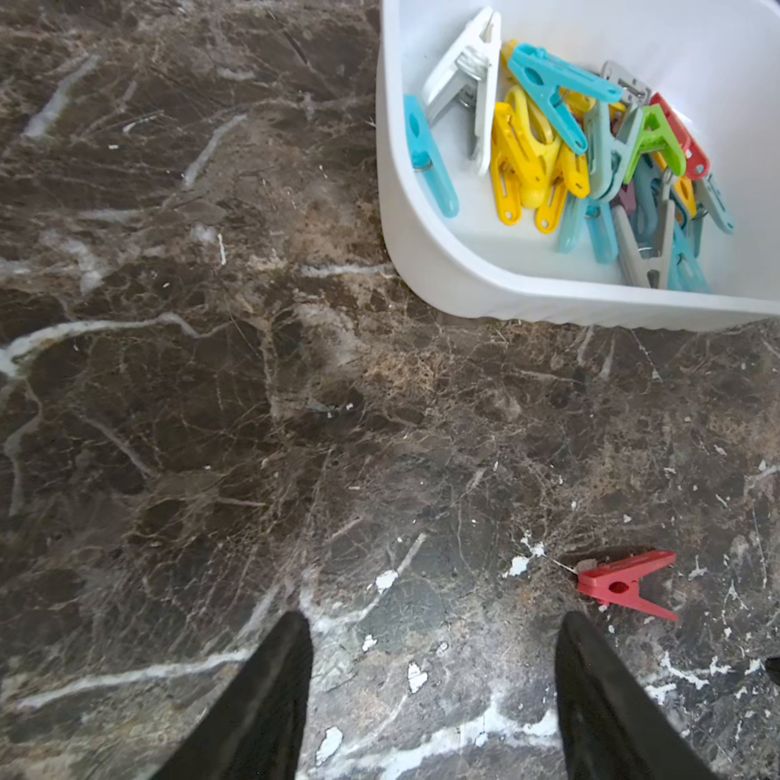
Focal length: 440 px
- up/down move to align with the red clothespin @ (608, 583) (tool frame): down 8.0 cm
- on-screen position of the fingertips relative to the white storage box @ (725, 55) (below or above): below
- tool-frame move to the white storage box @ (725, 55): right 16.6 cm, up 13.5 cm, forward 23.6 cm
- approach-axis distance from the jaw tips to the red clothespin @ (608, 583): 8.1 cm
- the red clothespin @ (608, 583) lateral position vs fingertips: right 8.3 cm
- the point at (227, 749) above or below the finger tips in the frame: below
